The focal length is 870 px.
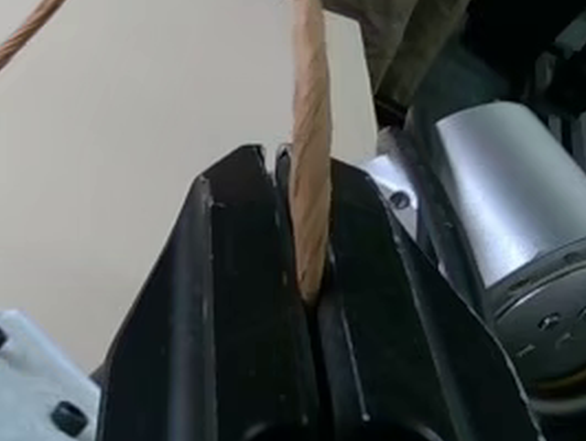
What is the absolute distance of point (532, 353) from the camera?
0.273 m

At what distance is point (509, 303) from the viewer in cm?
25.5

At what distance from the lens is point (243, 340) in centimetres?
6.3

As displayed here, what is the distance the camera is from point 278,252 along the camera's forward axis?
0.071 m

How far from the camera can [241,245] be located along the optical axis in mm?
70

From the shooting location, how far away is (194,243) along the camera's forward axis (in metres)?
0.071

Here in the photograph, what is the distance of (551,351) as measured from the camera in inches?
10.92
